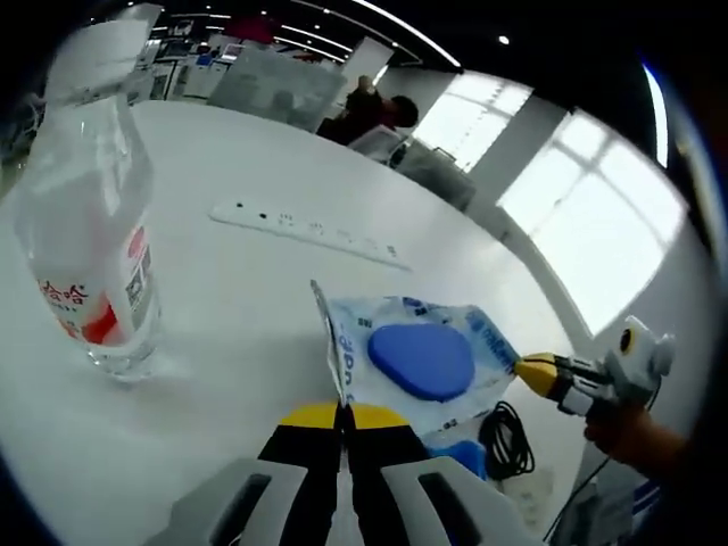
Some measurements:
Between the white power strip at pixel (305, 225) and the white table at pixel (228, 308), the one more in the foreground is the white table.
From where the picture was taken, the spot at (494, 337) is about 21.7 cm away.
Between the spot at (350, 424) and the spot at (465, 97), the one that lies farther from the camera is the spot at (465, 97).
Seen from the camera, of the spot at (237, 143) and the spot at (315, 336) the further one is the spot at (237, 143).
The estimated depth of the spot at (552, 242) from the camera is 177.3 cm.
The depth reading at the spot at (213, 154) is 31.9 cm.
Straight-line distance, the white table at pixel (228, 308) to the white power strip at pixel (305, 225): 16.3 cm.
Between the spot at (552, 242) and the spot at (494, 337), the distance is 245.6 cm.
